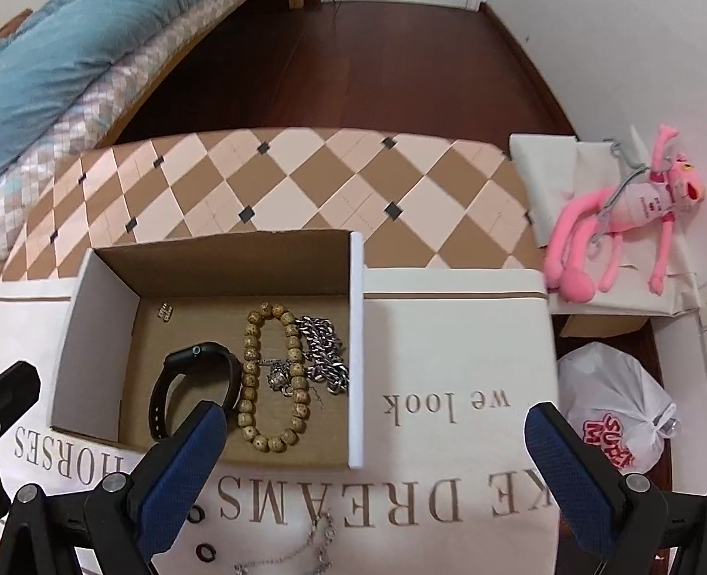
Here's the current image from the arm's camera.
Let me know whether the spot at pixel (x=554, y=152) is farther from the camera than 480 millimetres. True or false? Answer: True
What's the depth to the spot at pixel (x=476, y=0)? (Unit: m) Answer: About 1.594 metres.
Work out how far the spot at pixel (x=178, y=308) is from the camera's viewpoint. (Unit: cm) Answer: Around 25.1 centimetres.
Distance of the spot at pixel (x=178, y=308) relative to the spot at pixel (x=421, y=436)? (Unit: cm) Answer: Around 19.5 centimetres.
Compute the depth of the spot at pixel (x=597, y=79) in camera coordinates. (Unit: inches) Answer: 29.4 inches, roughly.
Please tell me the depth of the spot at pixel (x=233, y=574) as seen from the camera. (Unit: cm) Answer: Looks like 16.6 centimetres.
